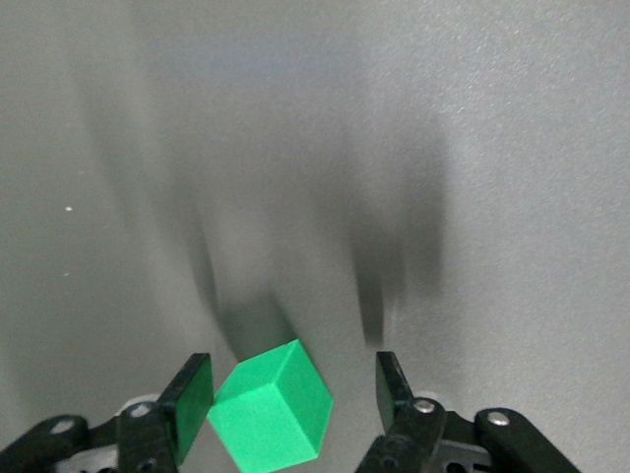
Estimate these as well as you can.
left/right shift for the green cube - 0.3 in left
